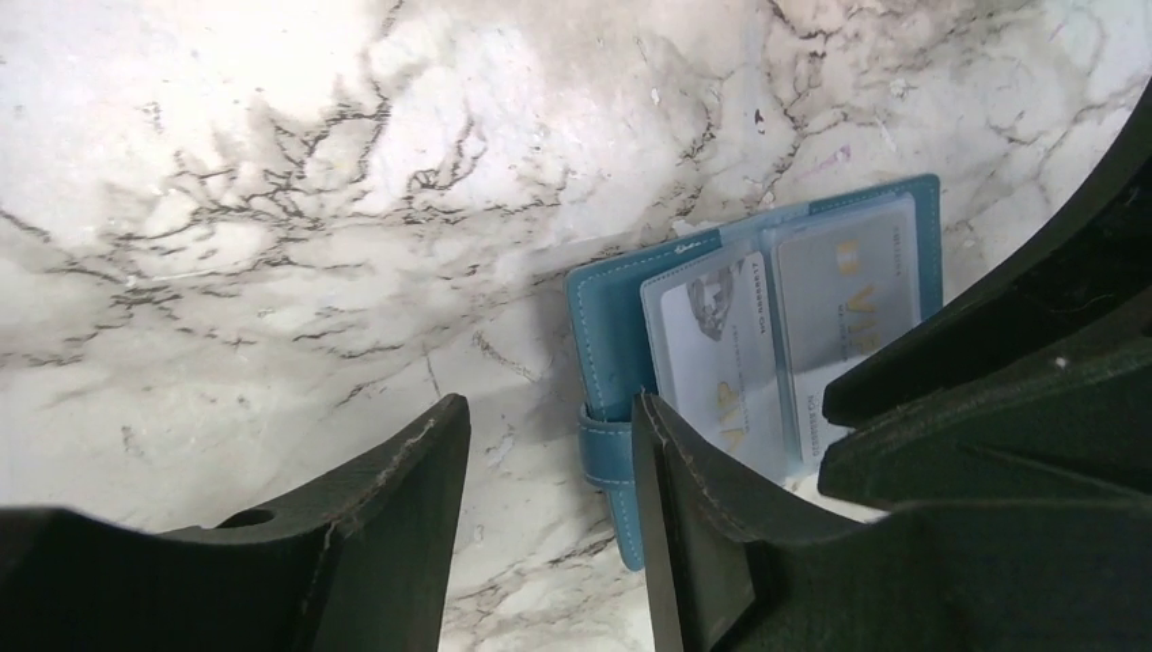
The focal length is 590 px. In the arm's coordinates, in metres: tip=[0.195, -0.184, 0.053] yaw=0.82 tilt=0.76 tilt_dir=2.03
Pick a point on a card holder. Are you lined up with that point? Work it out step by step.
Card holder: at (602, 284)
Spot straight below the gripper: (514, 368)
Offset right in the picture ≈ 0.024 m
Offset up in the picture ≈ 0.027 m
Picture right, in the arm's axes = (cos(yaw), sin(yaw)) = (cos(0.82), sin(0.82)) = (0.682, 0.731)
Picture up, in the arm's axes = (-sin(yaw), cos(yaw)) = (-0.731, 0.682)
Move = offset right * picture right + offset up * picture up = 0.024 * (0.682, 0.731) + 0.027 * (-0.731, 0.682) = (-0.003, 0.036) m
Goal = tip + move = (0.195, -0.184) + (-0.003, 0.036) = (0.192, -0.148) m
Length of the move = sqrt((-0.003)^2 + 0.036^2) = 0.036 m
Lined up (within 0.02 m)? 0.036 >= 0.02, so no
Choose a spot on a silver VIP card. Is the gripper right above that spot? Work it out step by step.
Silver VIP card: at (845, 264)
Spot straight below the gripper: (514, 368)
Offset right in the picture ≈ 0.115 m
Offset up in the picture ≈ 0.032 m
Picture right, in the arm's axes = (cos(yaw), sin(yaw)) = (cos(0.82), sin(0.82)) = (0.682, 0.731)
Picture up, in the arm's axes = (-sin(yaw), cos(yaw)) = (-0.731, 0.682)
Move = offset right * picture right + offset up * picture up = 0.115 * (0.682, 0.731) + 0.032 * (-0.731, 0.682) = (0.055, 0.106) m
Goal = tip + move = (0.195, -0.184) + (0.055, 0.106) = (0.250, -0.078) m
Length of the move = sqrt(0.055^2 + 0.106^2) = 0.119 m
Lined up (within 0.02 m)? 0.119 >= 0.02, so no
